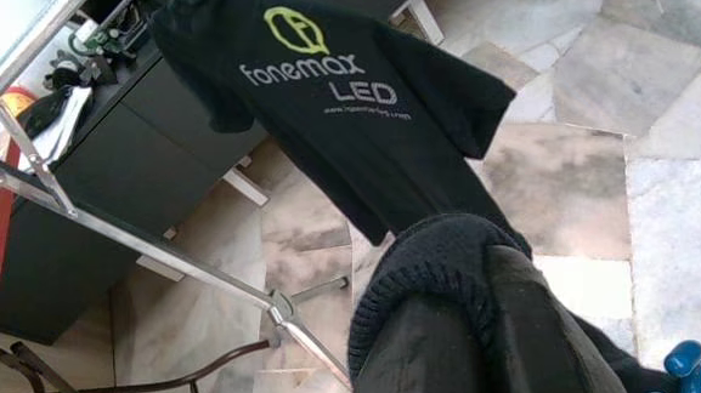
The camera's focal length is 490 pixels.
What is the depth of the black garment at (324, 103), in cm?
65.4
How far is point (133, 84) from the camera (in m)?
1.15
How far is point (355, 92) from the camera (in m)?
0.61
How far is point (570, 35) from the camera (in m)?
1.23
